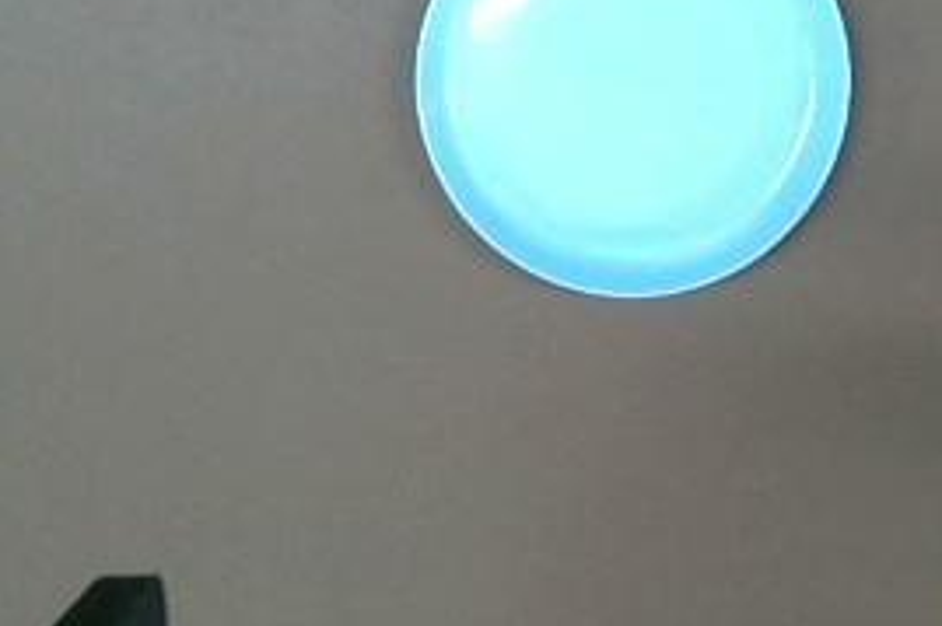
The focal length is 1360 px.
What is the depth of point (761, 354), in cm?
60.8
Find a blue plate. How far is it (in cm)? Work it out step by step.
Pixel: (635, 82)
Edges: (414, 80), (852, 80)
Span in pixels = 852 - 414 = 438 px
Real span: about 18.9 cm
Depth = focal length * real span / span in pixels = 1360 * 18.9 / 438 = 58.7 cm
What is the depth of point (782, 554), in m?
0.61
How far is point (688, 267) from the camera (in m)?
0.59
